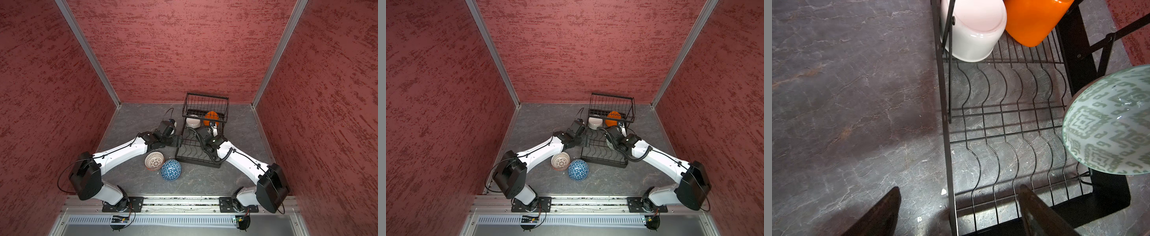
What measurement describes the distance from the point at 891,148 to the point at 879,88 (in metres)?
0.09

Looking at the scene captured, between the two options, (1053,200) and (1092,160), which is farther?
(1053,200)

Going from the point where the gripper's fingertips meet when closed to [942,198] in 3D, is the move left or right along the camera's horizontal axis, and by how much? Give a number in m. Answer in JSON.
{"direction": "left", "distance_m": 0.027}

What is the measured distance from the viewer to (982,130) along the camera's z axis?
0.798ft

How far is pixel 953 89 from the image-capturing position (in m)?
0.24

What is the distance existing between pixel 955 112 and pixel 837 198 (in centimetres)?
20.2

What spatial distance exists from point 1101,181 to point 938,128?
312mm

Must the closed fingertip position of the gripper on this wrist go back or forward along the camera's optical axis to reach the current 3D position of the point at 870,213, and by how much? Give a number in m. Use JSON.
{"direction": "back", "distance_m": 0.025}

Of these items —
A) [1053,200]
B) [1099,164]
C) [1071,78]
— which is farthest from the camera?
[1071,78]

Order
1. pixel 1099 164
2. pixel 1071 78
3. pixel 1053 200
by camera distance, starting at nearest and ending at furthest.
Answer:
pixel 1099 164, pixel 1053 200, pixel 1071 78

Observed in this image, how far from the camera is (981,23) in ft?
0.62

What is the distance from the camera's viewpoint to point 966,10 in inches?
7.32

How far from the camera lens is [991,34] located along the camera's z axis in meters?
0.19

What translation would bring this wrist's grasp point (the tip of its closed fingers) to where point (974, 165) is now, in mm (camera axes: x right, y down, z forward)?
(27, 28, 136)

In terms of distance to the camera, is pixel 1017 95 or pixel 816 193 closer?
pixel 816 193

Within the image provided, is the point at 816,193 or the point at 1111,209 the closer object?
the point at 816,193

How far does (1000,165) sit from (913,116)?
0.17m

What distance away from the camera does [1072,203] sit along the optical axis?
0.753 ft

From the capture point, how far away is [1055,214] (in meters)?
0.07

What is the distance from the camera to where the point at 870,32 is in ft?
0.75

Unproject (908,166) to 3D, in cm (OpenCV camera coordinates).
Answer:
(-8.0, 7.2, 20.7)

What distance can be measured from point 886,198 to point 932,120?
6.02 inches

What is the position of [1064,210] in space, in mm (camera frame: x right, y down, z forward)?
(170, 141, 215)

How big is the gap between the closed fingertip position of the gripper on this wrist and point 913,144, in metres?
0.14

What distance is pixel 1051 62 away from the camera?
27.9 centimetres

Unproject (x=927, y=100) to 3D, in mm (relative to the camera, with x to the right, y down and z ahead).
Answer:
(-55, -27, 232)

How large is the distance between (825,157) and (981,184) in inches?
9.27
